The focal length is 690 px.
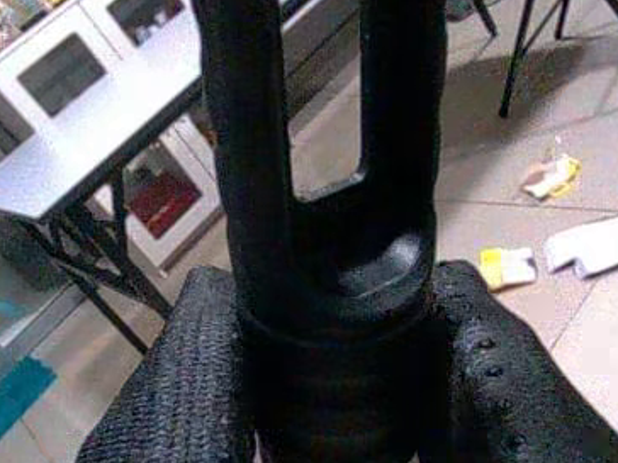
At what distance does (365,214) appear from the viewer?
0.077 meters

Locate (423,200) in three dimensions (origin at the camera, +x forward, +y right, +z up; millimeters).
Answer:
(76, 13, 3)

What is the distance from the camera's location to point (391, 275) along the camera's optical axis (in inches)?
2.93

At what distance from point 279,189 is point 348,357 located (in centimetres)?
2.0

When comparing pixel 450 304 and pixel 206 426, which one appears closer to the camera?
pixel 206 426

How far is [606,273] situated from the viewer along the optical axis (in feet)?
3.930

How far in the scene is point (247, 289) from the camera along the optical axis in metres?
0.073

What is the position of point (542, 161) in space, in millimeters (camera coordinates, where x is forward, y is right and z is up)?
(1527, 513, 153)

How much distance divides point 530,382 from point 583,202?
1.390 metres

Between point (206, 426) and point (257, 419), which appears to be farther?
point (257, 419)

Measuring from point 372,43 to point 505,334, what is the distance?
0.115ft

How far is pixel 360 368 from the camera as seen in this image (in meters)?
0.075

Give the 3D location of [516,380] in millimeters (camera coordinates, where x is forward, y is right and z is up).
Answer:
(70, 21, -15)

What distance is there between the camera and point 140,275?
0.994 meters

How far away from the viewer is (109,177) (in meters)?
0.959

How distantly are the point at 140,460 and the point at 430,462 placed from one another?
0.038 meters

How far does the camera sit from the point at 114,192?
104.0 centimetres

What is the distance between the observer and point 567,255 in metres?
1.258
